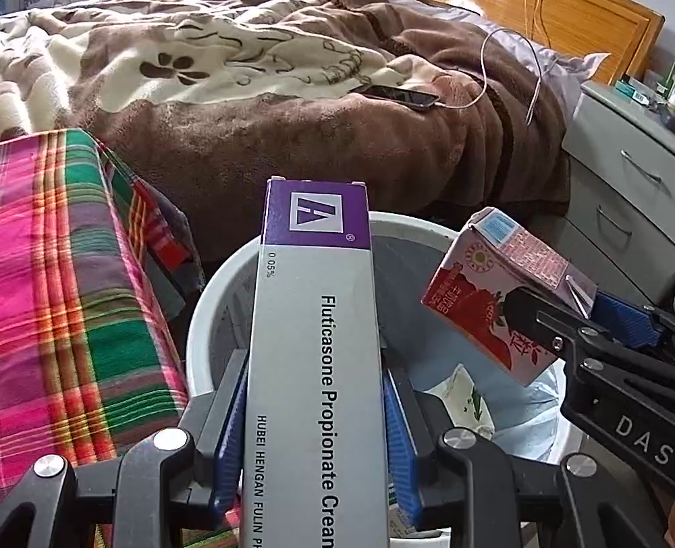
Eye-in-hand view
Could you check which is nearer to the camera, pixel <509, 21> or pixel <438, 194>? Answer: Pixel <438, 194>
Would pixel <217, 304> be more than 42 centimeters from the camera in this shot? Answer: No
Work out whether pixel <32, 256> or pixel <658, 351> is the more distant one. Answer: Pixel <32, 256>
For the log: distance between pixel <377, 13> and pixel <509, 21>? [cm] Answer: About 50.3 centimeters
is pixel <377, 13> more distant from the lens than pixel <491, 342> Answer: Yes
